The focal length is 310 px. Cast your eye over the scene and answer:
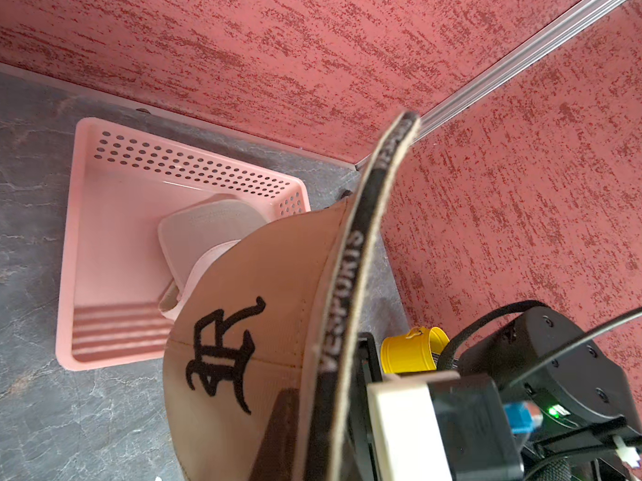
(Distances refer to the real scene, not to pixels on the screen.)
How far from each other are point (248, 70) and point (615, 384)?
55.4 cm

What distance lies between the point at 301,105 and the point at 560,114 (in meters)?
0.513

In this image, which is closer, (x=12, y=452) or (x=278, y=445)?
(x=278, y=445)

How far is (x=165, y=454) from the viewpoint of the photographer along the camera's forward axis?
1.173ft

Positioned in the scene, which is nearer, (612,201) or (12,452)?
(12,452)

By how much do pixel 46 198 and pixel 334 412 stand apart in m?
0.441

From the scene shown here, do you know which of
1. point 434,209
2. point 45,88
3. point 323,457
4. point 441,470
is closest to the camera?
point 323,457

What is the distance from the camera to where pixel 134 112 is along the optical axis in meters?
0.470

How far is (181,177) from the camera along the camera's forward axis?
46.4 centimetres

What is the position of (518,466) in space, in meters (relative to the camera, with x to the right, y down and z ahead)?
(0.070, 0.076, 0.120)

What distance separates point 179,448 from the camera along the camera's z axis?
13.8 centimetres

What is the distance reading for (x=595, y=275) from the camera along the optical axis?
1.983 feet

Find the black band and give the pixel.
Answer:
(350, 281)

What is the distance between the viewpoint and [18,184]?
1.106ft

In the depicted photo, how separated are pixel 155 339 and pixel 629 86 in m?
0.857

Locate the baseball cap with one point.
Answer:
[272, 257]

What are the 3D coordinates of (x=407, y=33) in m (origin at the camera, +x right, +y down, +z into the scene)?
(0.147, -0.333, 0.532)

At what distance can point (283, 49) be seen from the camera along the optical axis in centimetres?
48.9

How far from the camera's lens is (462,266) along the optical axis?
759 millimetres
